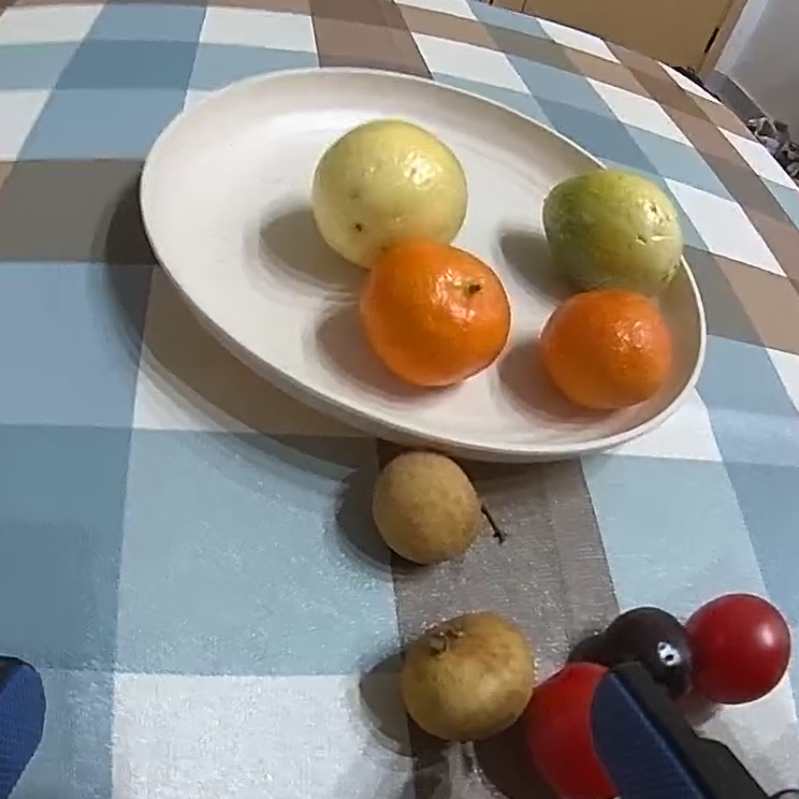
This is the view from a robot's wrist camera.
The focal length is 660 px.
If the red tomato @ 742,641 were pushed toward the left edge of the photo, would it get horizontally farther from the small yellow fruit @ 426,510?

No

To crop the small yellow fruit @ 426,510 out of this picture while leaving the red tomato @ 742,641 in, which edge, left or right, should the crop come from?

Left

Would the plate @ 229,223 be left of centre in a horizontally flipped copy of this image?

No

In a y-up frame laid over the photo, is the y component of the offset vector from the orange @ 438,316 toward the small yellow fruit @ 426,510 positive or negative?

Negative

